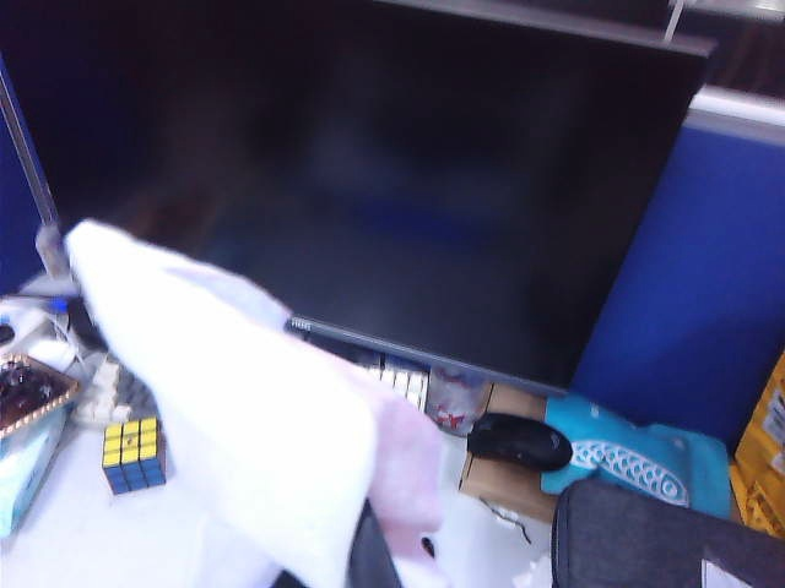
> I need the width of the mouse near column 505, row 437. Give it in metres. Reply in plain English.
A grasp on the mouse near column 505, row 437 requires a jaw opening of about 0.054 metres.
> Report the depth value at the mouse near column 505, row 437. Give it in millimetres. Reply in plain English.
The estimated depth of the mouse near column 505, row 437 from the camera is 676 millimetres.
